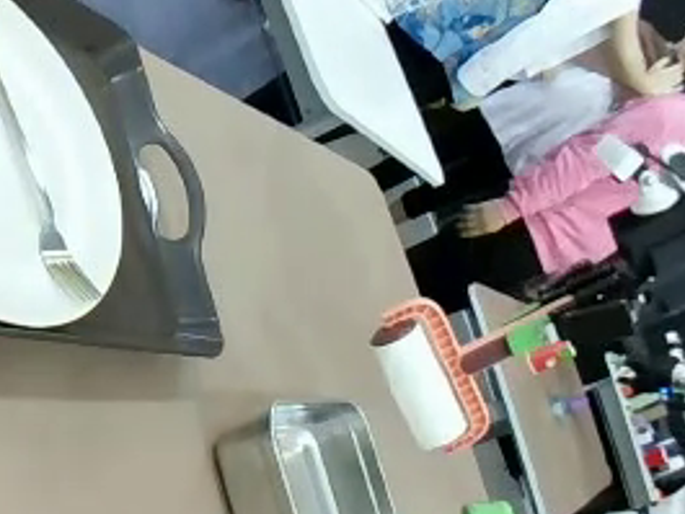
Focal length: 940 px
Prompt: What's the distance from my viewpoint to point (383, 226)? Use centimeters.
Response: 127 cm.

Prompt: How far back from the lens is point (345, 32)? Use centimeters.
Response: 160 cm.

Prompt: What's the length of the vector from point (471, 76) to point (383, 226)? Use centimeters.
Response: 96 cm.

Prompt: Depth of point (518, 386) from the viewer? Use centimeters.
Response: 227 cm.

